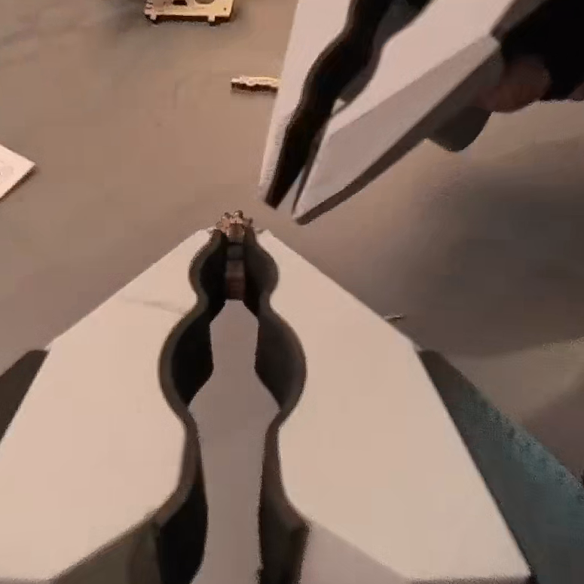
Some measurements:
**Which is farther away in this picture, point column 360, row 374 or point column 322, row 523?**
point column 360, row 374

**Depth ordering question: point column 9, row 326 in front of point column 528, row 463 relative to the camera?**
no

**How far does the camera sit from point column 44, row 430? Measure in millimeters.**
78 mm

**Looking at this photo, is point column 118, row 338 farther from the camera than point column 449, row 569?**
yes

